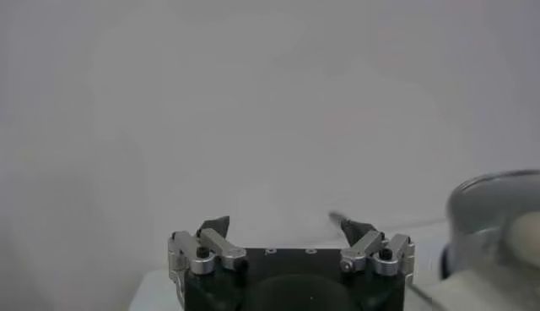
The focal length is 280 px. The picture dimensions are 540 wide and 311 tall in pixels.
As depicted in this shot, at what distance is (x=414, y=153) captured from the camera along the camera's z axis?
22.44 inches

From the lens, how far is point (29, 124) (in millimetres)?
455

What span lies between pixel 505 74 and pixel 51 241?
93.7cm

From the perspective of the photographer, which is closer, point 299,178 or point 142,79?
point 142,79

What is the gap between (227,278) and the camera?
0.464 feet

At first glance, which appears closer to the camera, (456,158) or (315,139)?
(315,139)

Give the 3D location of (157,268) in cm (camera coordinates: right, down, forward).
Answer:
(-22.3, 21.3, 54.7)

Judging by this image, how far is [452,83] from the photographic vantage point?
21.43 inches

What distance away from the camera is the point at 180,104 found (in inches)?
18.93

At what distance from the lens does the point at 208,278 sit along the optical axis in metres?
0.141

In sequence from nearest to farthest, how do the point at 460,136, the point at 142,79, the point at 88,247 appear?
the point at 142,79
the point at 88,247
the point at 460,136

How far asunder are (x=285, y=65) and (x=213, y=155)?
0.676 feet

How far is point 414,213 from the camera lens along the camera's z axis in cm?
60.4

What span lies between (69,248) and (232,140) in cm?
36.5

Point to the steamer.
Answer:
(494, 211)

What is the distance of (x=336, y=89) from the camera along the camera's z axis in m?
0.513

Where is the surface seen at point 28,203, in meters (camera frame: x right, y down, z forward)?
(-0.426, 0.076, 0.485)

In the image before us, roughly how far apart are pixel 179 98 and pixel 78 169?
216 mm
